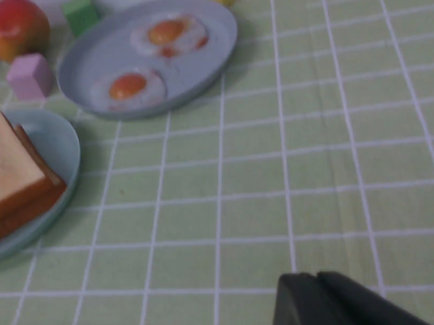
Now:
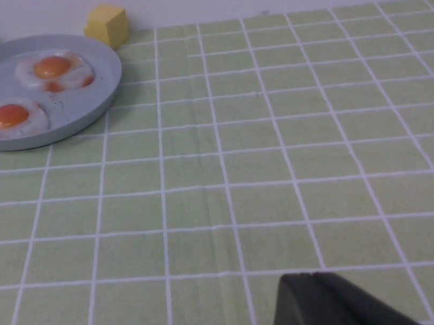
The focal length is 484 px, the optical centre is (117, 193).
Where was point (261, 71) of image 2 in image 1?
[391, 17]
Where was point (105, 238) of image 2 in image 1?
[227, 201]
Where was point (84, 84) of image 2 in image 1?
[198, 46]
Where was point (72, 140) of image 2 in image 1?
[190, 104]
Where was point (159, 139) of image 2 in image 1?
[278, 99]
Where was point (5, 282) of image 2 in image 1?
[138, 241]
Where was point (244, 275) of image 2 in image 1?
[371, 235]
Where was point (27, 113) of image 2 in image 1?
[144, 81]
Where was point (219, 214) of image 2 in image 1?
[344, 174]
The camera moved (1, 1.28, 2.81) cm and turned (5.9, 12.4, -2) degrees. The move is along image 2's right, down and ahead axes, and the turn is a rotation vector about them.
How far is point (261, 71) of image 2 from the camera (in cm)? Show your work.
Match in image 1: (391, 17)
Lens distortion: small
With the camera's turn undone = (391, 17) rotated by (-5.9, -12.4, 2) degrees = (265, 91)
Parallax in y = 91 - 71 = 20 px
Pixels from centre = 91 - 193 = -102 px
Depth = (focal length * move down - pixels from centre * move ahead) / parallax = (484 * 1.28 - (-102) * 2.81) / 20 = (619.52 - (-286.62)) / 20 = 906.14 / 20 = 45.3 cm
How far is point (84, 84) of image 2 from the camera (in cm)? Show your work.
Match in image 1: (198, 46)
Lens distortion: small
With the camera's turn undone = (198, 46) rotated by (-5.9, -12.4, 2) degrees = (96, 102)
Parallax in y = 102 - 84 = 18 px
Pixels from centre = 102 - 193 = -91 px
Depth = (focal length * move down - pixels from centre * move ahead) / parallax = (484 * 1.28 - (-91) * 2.81) / 18 = (619.52 - (-255.71)) / 18 = 875.23 / 18 = 48.6 cm
